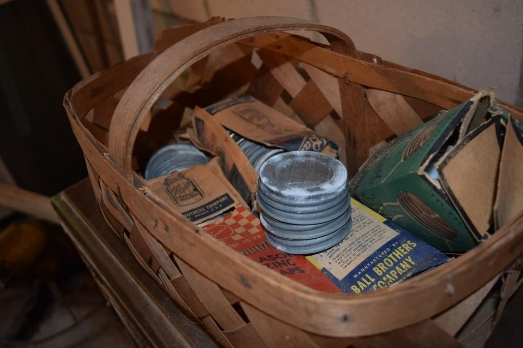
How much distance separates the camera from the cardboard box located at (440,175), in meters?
Maybe 0.56 m.

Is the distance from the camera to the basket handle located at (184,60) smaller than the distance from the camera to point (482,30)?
yes

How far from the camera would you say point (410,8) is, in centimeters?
Close to 77 cm.

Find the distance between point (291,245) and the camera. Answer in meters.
The camera is 0.62 m from point (291,245).

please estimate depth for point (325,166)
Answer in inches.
Maybe 25 in.

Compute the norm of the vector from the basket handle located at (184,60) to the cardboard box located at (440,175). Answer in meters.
Looks like 0.23 m.

